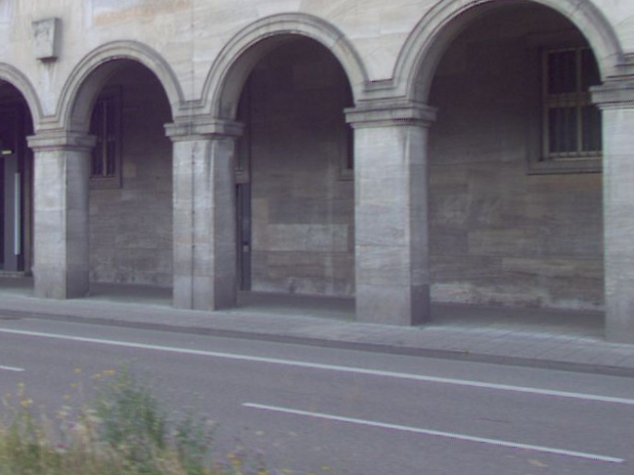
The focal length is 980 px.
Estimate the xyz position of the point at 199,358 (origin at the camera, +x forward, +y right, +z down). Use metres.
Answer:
(12.46, -1.51, 1.50)

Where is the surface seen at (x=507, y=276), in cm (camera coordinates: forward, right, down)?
(1826, 319, 64)

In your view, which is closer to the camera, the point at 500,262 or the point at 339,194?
the point at 500,262

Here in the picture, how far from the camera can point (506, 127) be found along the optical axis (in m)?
18.3

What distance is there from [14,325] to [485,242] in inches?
333

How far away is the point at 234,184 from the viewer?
17.7 metres

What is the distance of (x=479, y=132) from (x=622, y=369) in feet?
23.2

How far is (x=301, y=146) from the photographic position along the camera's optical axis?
66.4 ft

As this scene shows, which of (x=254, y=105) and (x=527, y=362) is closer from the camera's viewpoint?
(x=527, y=362)

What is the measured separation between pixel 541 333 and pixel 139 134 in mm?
10912

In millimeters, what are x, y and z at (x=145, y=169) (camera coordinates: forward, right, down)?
(22296, -3951, -1508)

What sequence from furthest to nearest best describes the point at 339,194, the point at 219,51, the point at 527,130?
1. the point at 339,194
2. the point at 527,130
3. the point at 219,51

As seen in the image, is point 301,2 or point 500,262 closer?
point 301,2

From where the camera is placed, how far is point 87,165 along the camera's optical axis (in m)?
19.5

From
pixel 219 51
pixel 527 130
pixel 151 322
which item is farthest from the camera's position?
pixel 527 130

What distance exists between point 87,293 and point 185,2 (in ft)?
20.0

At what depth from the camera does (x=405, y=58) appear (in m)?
15.3

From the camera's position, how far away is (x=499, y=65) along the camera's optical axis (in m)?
18.3

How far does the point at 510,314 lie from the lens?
1732cm

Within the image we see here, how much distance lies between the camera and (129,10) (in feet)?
59.1

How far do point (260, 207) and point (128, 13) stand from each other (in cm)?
503

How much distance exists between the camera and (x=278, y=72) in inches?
808

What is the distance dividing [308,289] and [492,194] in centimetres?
412
